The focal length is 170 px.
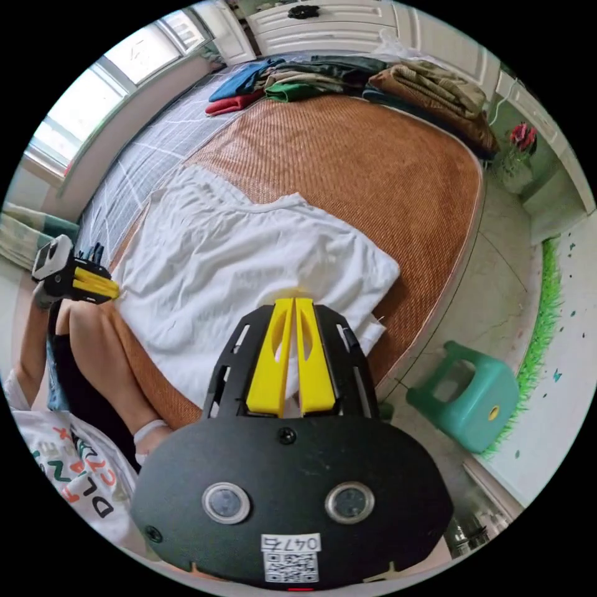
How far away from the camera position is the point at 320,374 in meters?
0.070

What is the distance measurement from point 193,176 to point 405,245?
42.2 cm

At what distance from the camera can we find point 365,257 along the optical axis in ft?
0.601

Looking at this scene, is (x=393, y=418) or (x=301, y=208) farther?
(x=393, y=418)

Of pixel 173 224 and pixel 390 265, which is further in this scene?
pixel 173 224

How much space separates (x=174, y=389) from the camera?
8.24 inches

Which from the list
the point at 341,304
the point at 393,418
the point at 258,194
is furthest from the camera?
the point at 393,418

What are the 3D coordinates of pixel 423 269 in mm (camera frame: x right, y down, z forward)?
(152, -41, 181)

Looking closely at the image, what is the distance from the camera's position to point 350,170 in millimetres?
215

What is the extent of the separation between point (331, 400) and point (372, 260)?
16.4 cm

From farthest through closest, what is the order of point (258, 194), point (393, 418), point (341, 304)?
point (393, 418) → point (258, 194) → point (341, 304)

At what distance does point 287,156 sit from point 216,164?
154mm

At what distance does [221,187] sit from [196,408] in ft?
1.173

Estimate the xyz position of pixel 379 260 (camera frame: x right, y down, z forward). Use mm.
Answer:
(88, -47, 181)

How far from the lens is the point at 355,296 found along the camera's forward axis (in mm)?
177

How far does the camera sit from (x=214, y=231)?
0.720ft

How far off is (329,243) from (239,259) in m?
0.113

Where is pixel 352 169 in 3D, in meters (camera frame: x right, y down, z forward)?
(0.080, -0.204, 0.215)

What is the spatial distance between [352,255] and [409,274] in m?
0.075

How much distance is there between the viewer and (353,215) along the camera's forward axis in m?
0.202

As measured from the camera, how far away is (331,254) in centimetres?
18.8

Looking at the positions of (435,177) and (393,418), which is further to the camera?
(393,418)

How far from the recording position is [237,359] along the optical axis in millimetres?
74
